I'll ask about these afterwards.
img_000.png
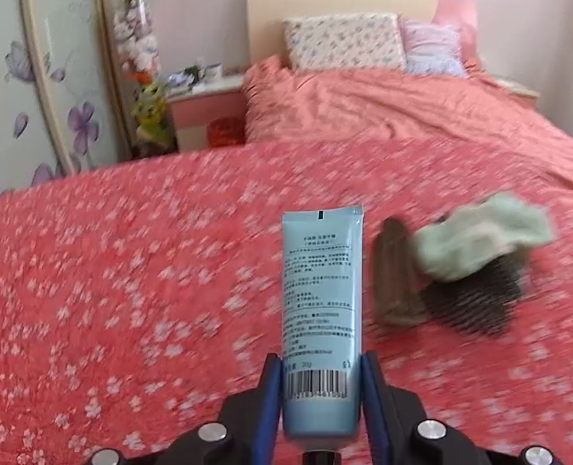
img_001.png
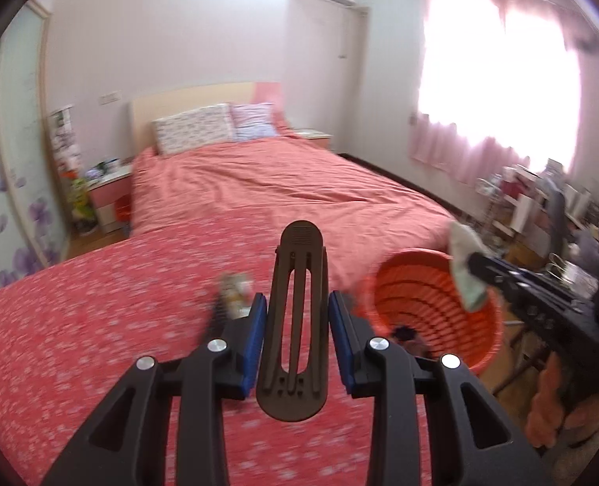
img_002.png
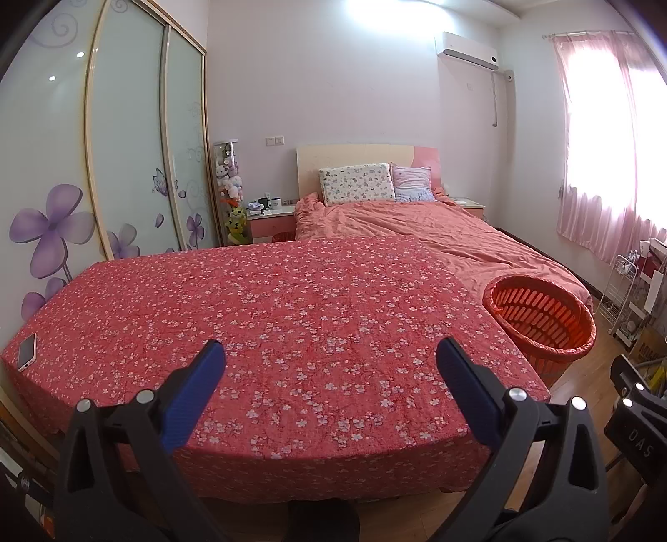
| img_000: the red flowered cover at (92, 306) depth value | 0.25 m |
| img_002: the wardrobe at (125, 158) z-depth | 0.92 m |
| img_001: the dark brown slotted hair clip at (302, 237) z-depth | 0.14 m |
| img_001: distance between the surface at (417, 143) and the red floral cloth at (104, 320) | 2.69 m |
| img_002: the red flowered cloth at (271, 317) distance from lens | 0.39 m |
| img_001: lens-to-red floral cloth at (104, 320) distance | 0.25 m |
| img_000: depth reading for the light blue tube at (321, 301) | 0.12 m |
